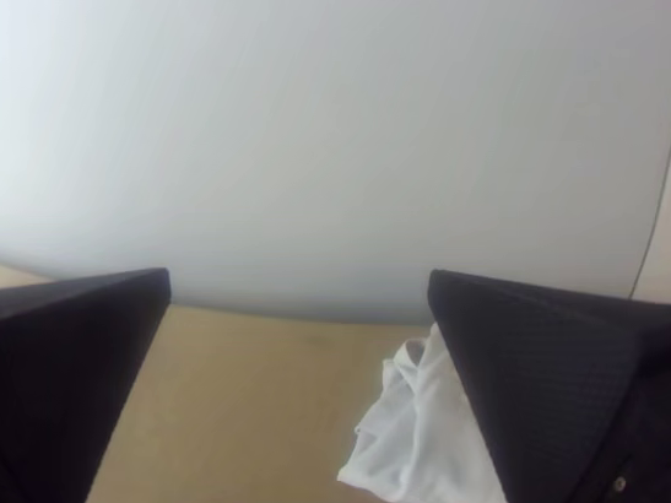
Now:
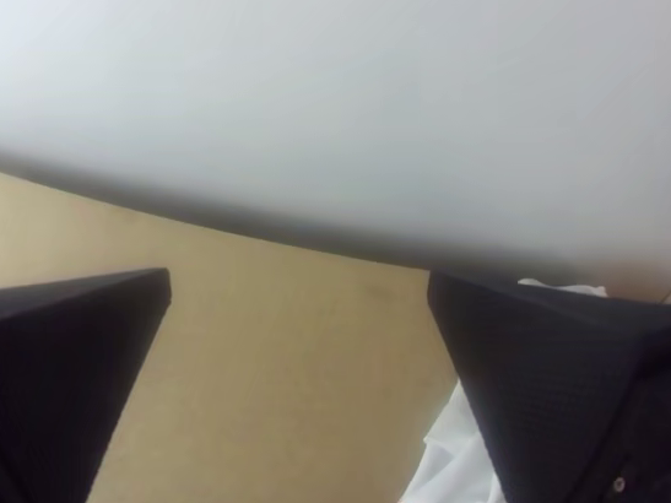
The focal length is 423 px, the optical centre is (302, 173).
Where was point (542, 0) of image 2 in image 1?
[414, 102]
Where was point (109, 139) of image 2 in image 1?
[100, 247]
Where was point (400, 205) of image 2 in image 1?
[335, 286]
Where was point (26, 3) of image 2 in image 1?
[36, 132]
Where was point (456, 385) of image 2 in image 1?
[382, 394]
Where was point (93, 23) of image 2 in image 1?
[90, 151]
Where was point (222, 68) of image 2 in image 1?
[187, 184]
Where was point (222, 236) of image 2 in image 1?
[191, 310]
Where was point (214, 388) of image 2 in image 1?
[182, 404]
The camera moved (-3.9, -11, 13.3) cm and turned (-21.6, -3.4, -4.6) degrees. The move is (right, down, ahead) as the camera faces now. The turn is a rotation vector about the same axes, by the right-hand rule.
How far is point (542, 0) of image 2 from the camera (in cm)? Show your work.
Same point in image 1: (414, 102)
Lens distortion: too large to triangulate
Estimated depth ≈ 34.6 cm
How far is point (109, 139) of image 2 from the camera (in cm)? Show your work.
Same point in image 1: (100, 247)
Lens distortion: too large to triangulate
Estimated depth ≈ 57.0 cm
